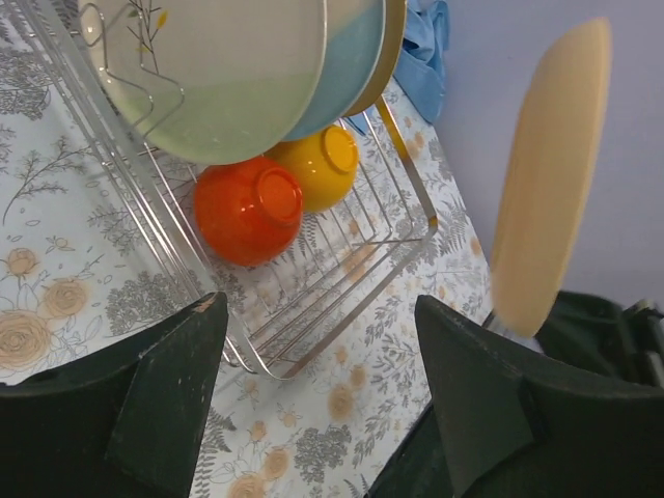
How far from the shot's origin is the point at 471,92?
2.513 feet

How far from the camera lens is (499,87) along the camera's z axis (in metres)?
0.73

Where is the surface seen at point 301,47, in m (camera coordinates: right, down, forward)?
(-0.016, -0.144, 0.284)

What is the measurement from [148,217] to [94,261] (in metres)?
0.06

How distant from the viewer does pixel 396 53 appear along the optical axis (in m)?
0.39

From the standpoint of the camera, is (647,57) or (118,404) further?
(647,57)

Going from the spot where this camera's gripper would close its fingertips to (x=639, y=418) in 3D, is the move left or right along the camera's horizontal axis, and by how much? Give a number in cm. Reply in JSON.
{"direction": "right", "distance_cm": 3.8}

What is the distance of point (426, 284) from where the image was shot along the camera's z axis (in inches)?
25.67

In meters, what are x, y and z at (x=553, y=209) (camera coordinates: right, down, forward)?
(0.115, -0.022, 0.202)

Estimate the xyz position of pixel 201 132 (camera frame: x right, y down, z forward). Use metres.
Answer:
(-0.101, -0.100, 0.337)

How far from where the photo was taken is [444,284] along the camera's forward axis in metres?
0.69

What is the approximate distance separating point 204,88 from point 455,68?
0.61 metres

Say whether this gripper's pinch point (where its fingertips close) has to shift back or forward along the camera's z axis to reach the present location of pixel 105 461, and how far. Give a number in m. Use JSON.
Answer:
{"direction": "back", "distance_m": 0.081}

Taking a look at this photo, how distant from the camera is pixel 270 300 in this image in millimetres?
439

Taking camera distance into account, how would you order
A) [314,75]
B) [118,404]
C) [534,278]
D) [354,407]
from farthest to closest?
[354,407] > [314,75] > [534,278] > [118,404]

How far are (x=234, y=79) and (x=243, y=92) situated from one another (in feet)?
0.04

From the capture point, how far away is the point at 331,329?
1.613 ft

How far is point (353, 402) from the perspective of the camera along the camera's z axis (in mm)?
490

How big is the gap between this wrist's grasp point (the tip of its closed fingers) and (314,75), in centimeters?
20.1

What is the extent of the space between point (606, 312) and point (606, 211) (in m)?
0.50

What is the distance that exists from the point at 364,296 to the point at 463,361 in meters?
0.45

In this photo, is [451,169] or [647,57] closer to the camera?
[647,57]

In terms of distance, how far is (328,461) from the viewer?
44.7 cm

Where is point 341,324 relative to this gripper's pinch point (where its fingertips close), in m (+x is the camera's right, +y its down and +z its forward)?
(0.023, 0.068, 0.344)

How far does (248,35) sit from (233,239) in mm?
162

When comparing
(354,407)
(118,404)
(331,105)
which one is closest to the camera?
(118,404)

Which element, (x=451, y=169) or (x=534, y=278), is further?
(x=451, y=169)
